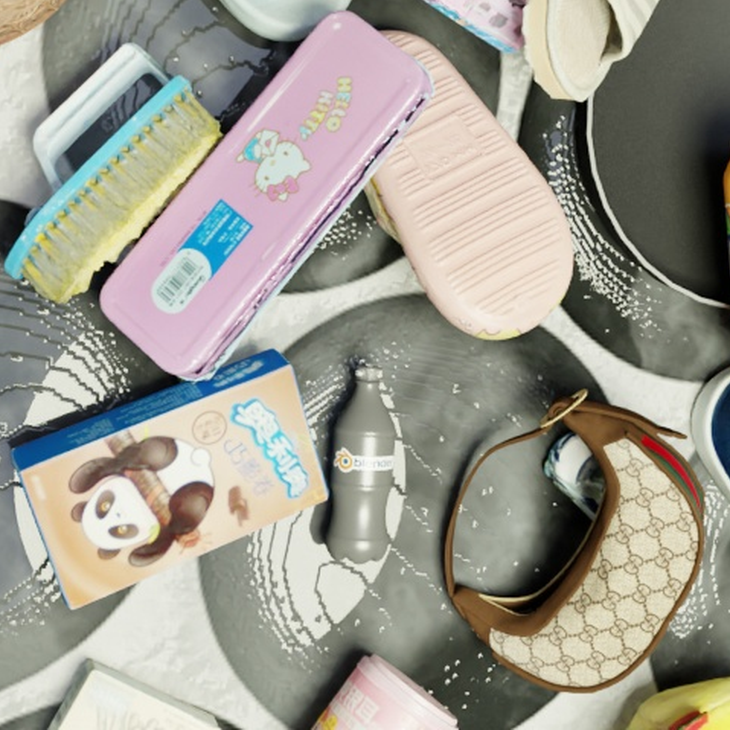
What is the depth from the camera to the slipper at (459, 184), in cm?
80.1
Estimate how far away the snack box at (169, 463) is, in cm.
75.4
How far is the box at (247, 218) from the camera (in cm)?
75.5
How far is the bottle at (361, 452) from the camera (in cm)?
79.7
